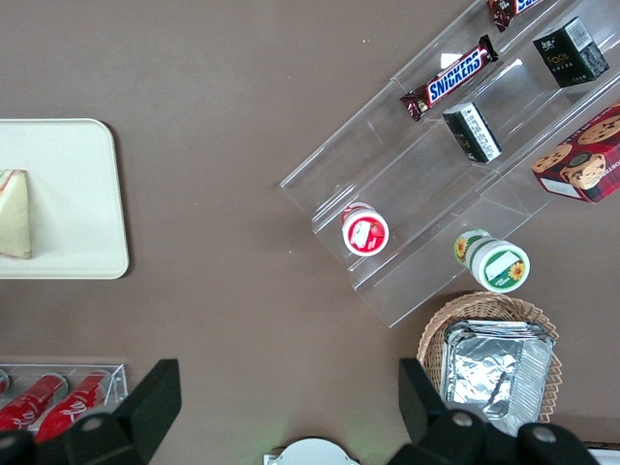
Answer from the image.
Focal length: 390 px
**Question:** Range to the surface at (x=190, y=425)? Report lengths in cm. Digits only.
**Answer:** 72.1

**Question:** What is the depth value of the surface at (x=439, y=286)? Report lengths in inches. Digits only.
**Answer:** 22.4

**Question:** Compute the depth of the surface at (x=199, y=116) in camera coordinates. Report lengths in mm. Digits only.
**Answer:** 578

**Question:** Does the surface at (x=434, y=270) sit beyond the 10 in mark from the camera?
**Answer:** yes

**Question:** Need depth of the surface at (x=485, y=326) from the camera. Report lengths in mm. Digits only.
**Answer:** 596

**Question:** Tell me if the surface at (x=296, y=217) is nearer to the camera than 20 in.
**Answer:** no

